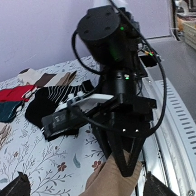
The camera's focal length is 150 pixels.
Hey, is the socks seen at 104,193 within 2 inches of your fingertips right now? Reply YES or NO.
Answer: NO
